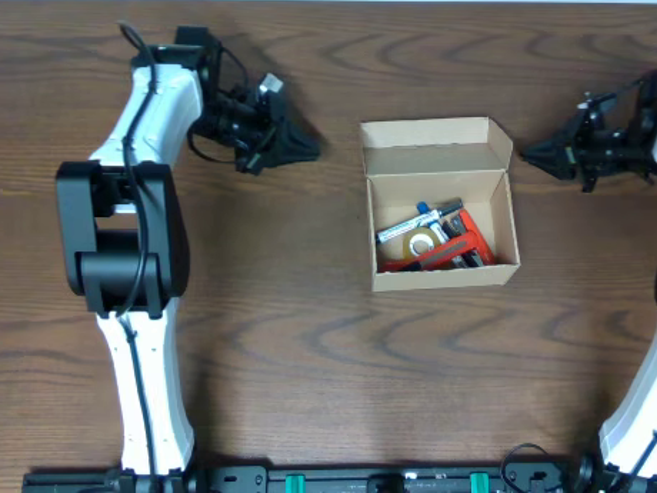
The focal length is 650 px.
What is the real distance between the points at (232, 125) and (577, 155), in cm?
44.8
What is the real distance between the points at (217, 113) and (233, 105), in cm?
2.7
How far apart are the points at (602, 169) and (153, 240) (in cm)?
58.6
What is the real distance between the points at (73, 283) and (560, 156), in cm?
61.4
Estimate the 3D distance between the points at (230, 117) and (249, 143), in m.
0.042
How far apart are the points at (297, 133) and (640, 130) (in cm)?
43.0
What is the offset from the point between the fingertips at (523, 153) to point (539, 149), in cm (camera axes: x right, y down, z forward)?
2.1, -0.5, -0.7
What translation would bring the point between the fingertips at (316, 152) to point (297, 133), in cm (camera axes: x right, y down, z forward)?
-2.3, -2.3, -2.0
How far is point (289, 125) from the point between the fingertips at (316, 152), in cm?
5.5
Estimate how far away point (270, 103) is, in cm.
82.0
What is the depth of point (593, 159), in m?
0.859
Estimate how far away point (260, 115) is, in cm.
83.3
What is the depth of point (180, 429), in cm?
68.9
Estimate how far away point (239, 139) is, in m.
0.820
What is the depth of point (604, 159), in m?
0.849
